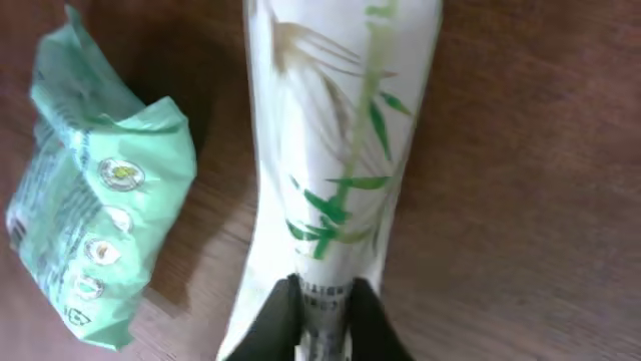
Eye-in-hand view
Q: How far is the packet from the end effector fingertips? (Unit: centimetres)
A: approximately 8.8cm
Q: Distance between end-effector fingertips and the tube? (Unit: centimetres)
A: approximately 4.6cm
